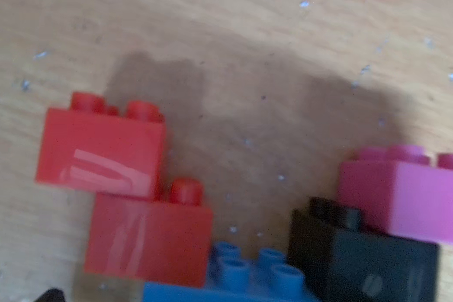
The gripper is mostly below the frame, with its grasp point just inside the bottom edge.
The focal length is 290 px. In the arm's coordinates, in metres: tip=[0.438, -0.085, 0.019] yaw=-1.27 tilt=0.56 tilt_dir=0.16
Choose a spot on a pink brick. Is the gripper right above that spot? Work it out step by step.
Pink brick: at (421, 201)
Going straight down, the gripper lands at: (201, 301)
Gap right in the picture ≈ 0.060 m
Gap up in the picture ≈ 0.032 m
Picture right, in the arm's axes = (cos(yaw), sin(yaw)) = (cos(-1.27), sin(-1.27)) = (0.296, -0.955)
Picture up, in the arm's axes = (-sin(yaw), cos(yaw)) = (0.955, 0.296)
Move = gap right × picture right + gap up × picture up = 0.060 × (0.296, -0.955) + 0.032 × (0.955, 0.296) = (0.048, -0.048) m
Goal = tip + move = (0.438, -0.085) + (0.048, -0.048) = (0.486, -0.133) m
Length of the move = √(0.048² + (-0.048)²) = 0.068 m
Lined up (within 0.02 m)? 0.068 ≥ 0.02, so no
